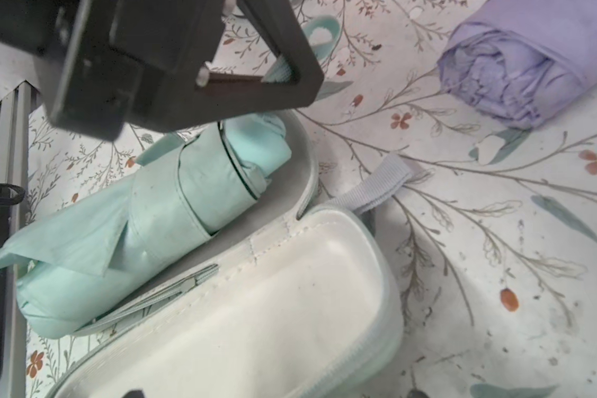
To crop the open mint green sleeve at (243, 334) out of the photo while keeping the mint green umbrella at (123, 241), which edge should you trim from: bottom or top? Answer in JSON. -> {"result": "bottom"}
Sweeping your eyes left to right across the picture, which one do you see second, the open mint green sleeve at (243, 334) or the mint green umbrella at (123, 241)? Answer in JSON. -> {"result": "the open mint green sleeve"}
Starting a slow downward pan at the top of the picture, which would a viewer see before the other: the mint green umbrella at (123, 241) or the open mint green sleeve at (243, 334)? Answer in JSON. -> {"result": "the mint green umbrella"}
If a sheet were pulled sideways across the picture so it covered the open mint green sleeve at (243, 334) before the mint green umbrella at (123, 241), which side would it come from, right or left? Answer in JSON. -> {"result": "right"}
